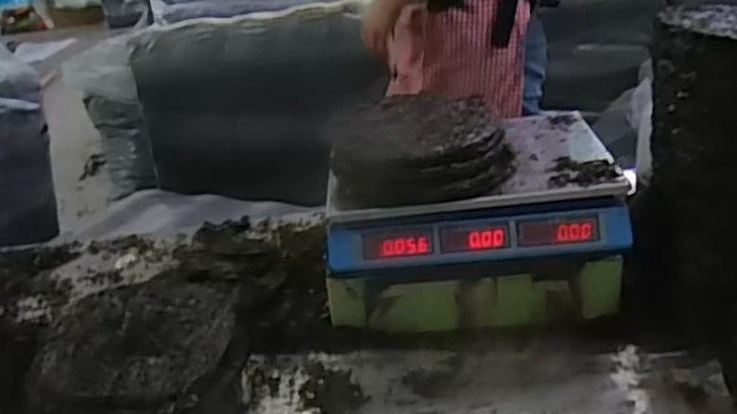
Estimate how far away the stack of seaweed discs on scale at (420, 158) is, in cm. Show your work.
Edges: (329, 169), (513, 150)
Actual size ≈ 21.9 cm
Size in the image = √((513 − 329)² + (169 − 150)²) = 185 px
Focal length ≈ 720 px
Distance from the camera = focal length × actual size ÷ size in the image = 720 × 21.9 ÷ 185 = 85.2 cm
